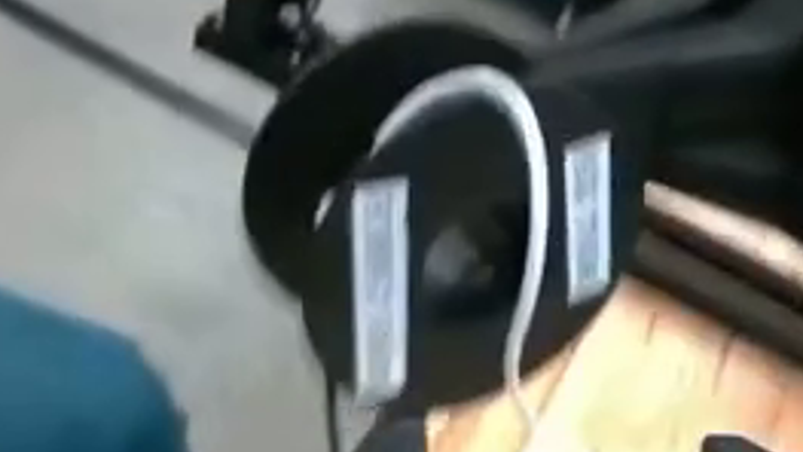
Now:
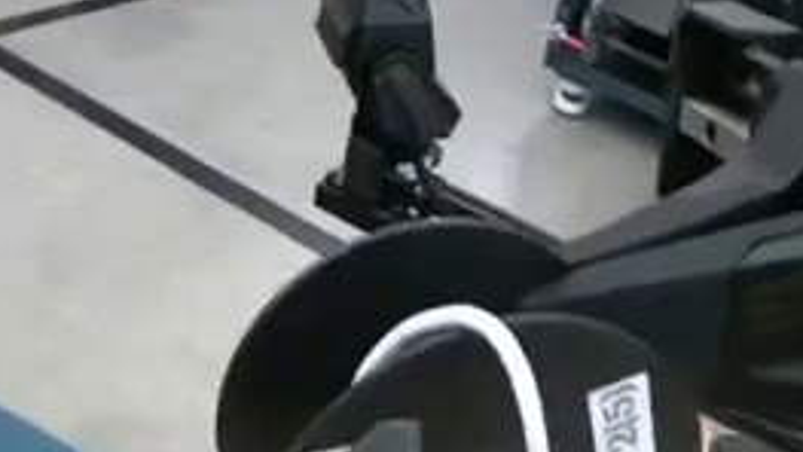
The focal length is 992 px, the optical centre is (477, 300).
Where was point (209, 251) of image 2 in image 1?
[55, 103]
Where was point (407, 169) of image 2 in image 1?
[291, 12]
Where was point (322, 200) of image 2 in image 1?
[203, 41]
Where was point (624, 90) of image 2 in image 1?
out of view
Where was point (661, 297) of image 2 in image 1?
[621, 97]
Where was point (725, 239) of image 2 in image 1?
[661, 42]
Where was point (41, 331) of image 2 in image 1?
out of view
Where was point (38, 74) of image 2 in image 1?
out of view
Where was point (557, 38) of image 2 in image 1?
out of view
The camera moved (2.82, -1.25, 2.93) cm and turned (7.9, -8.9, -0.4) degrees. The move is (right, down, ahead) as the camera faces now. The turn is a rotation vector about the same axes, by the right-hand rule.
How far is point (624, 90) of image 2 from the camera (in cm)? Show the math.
In image 1: out of view, so can't triangulate
Depth ≈ 247.1 cm
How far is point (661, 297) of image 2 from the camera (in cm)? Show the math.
In image 1: (621, 97)
Lens distortion: small
Corrected for the turn = (621, 97) rotated by (-7.9, 8.9, 0.4) degrees = (780, 234)
Parallax in x = 780 − 661 = 119 px
Pixels from centre = 780 − 477 = 303 px
Depth = (focal length × move right − pixels from centre × move ahead) / parallax = (992 × 2.82 − 303 × 2.93) / 119 = (2797.44 − 887.79) / 119 = 1909.65 / 119 = 16.0 cm
